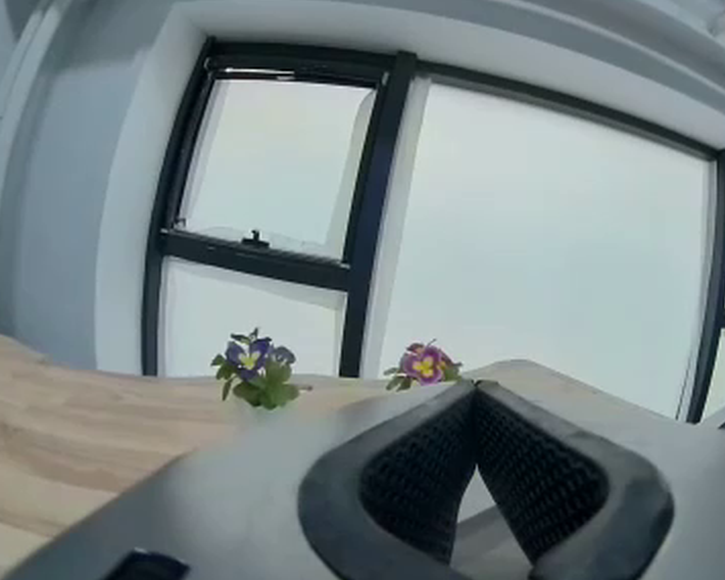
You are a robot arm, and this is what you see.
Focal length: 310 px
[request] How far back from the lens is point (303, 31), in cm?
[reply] 99.6 centimeters.
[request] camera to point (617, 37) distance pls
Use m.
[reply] 0.594 meters.
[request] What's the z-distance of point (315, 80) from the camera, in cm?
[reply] 110.7 centimeters.
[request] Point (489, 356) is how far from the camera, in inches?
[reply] 45.3 inches.
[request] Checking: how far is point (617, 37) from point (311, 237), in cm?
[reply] 138.5 centimeters.
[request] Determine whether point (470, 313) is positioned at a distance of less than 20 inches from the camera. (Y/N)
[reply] N.
